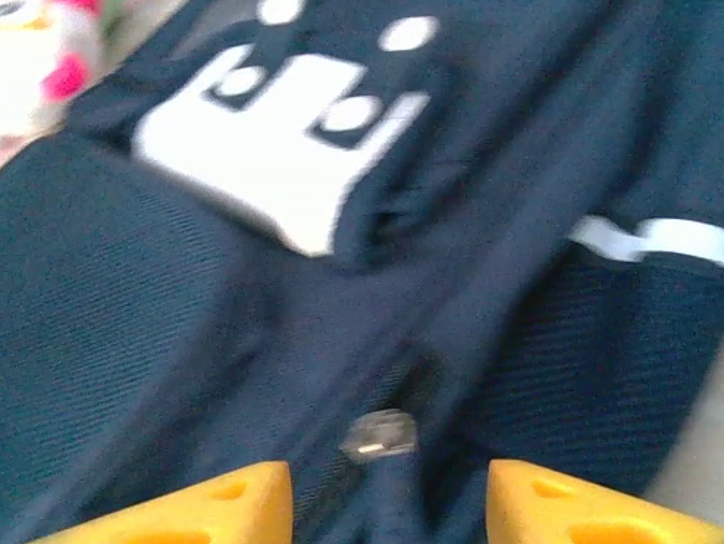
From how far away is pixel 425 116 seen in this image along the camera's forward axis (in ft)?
0.542

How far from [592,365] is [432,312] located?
0.153ft

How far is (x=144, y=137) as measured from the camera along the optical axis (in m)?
0.219

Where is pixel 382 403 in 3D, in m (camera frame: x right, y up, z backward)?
(0.005, -0.033, -0.147)

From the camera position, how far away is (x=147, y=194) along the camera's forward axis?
7.06 inches

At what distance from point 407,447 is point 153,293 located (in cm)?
7.7

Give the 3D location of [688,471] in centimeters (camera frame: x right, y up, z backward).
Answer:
(10.6, -6.5, -18.1)

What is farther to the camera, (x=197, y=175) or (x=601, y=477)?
(x=197, y=175)

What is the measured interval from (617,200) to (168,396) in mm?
138

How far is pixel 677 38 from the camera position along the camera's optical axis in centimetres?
19.2

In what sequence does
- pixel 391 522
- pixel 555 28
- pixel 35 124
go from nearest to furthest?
pixel 391 522
pixel 555 28
pixel 35 124

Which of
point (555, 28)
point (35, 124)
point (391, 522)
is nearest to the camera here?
point (391, 522)

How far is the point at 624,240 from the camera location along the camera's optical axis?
16.9 centimetres

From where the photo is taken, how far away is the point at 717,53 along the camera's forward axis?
0.598 feet

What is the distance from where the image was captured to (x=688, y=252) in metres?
0.155

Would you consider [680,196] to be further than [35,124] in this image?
No

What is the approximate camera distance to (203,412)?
0.470 feet

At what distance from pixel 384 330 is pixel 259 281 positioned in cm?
3.6

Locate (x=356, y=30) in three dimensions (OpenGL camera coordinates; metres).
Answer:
(-0.002, 0.086, -0.204)

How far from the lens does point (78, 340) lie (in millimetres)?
157

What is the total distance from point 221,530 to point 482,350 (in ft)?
0.327

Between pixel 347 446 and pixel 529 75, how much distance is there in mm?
122

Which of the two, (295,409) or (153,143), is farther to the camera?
(153,143)
